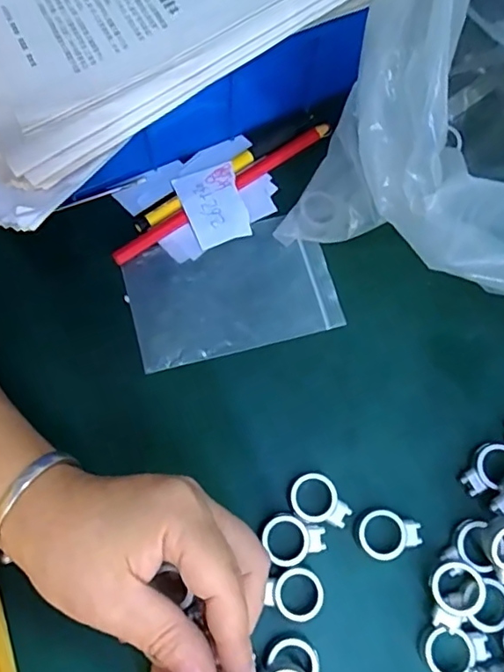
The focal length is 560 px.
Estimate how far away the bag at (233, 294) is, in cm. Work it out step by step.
Edges: (132, 320), (329, 271)
True span ≈ 12.7 cm
Apparent span = √((329 - 132)² + (320 - 271)²) = 203 px
Distance from the camera = focal length · true span / apparent span = 560 · 12.7 / 203 = 35.0 cm
